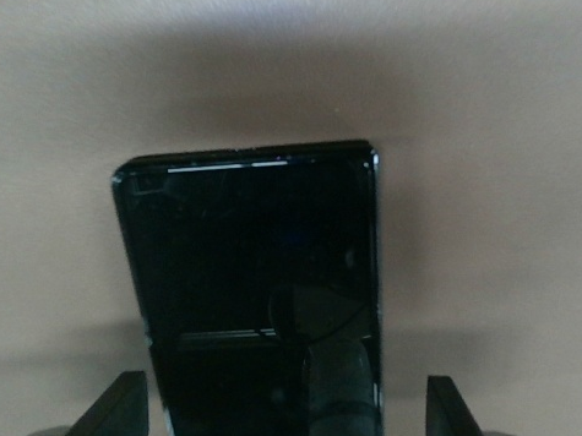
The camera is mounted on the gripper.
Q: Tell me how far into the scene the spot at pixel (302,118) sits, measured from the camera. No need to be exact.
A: around 0.13 meters
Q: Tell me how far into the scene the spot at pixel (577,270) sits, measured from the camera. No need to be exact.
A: around 0.15 meters
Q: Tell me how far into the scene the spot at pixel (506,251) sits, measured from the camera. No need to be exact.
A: around 0.14 meters
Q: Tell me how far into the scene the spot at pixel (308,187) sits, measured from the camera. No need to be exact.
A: around 0.12 meters
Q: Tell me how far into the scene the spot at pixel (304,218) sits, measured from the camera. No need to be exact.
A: around 0.13 meters
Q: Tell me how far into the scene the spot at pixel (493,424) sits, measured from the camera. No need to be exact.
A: around 0.17 meters
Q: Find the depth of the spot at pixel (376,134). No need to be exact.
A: around 0.13 meters
